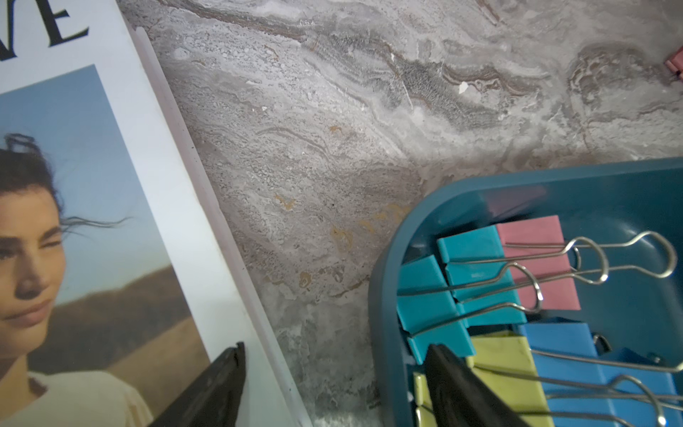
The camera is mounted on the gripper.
Operator: Horizontal and vertical move so the jaws point at the magazine?
[a] right 81 millimetres, then up 19 millimetres
[b] left 81 millimetres, then up 19 millimetres
Robot: [b]
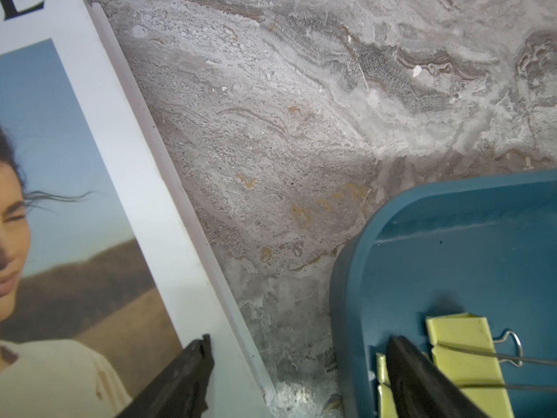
Operator: Horizontal and vertical move so the jaws point at the magazine?
[a] right 82 millimetres, then up 19 millimetres
[b] left 82 millimetres, then up 19 millimetres
Robot: [b]
